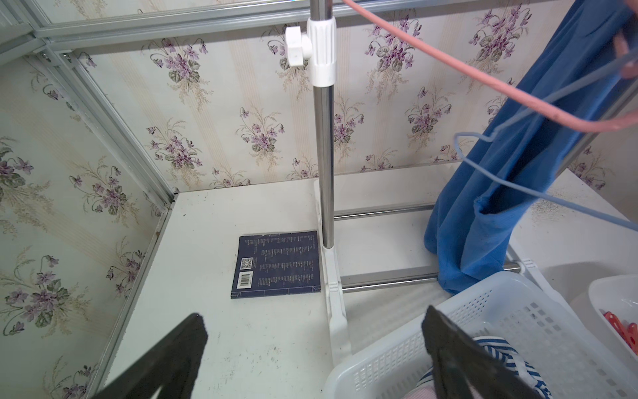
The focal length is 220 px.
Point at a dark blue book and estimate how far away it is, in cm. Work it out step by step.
Pixel: (277, 259)
Endpoints: (272, 234), (276, 295)
Apparent size = sqrt((276 - 272)**2 + (295 - 234)**2) = 61 px
Real size ~ 12.8 cm
Distance = focal length * real size / apparent size = 220 * 12.8 / 61 = 46.2 cm
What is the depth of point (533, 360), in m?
0.340
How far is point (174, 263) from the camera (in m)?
0.514
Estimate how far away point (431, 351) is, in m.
0.090
